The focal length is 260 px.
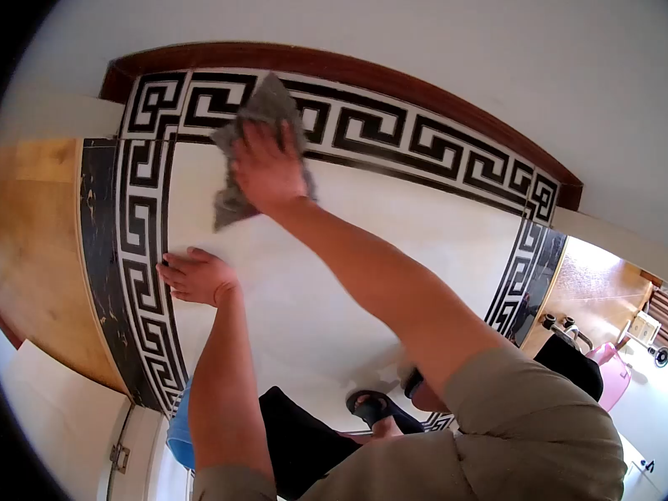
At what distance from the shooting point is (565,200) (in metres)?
0.495

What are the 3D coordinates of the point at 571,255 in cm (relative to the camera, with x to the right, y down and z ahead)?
(83.1, 2.8, 61.6)

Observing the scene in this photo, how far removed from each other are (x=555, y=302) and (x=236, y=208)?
1090mm

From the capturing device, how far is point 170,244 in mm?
420

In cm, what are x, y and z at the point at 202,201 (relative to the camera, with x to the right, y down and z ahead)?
(-22.9, -8.2, 39.7)

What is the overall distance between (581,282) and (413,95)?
1044 mm

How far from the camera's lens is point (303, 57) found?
294mm

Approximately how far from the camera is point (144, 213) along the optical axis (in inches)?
15.46

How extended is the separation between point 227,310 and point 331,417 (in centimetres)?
51.0

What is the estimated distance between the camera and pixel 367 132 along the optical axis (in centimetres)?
40.1

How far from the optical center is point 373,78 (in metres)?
0.343

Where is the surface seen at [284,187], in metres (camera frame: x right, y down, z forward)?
(-0.074, -0.092, 0.365)

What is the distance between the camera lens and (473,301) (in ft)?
2.106

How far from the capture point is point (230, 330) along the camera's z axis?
33.7 cm

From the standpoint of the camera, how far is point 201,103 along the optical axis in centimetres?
34.1
